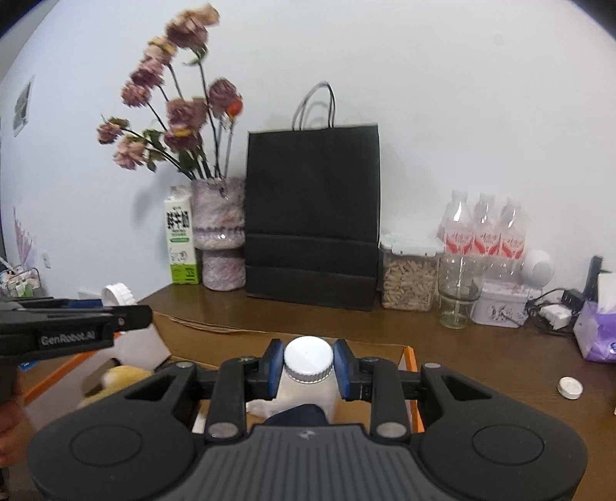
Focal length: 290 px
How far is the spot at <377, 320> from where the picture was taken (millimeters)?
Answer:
around 480 mm
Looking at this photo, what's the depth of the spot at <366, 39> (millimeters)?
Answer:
around 447 mm
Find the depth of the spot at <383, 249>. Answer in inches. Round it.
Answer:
around 19 in
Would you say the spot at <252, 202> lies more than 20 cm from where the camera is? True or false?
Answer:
true
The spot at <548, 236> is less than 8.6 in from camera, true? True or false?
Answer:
false
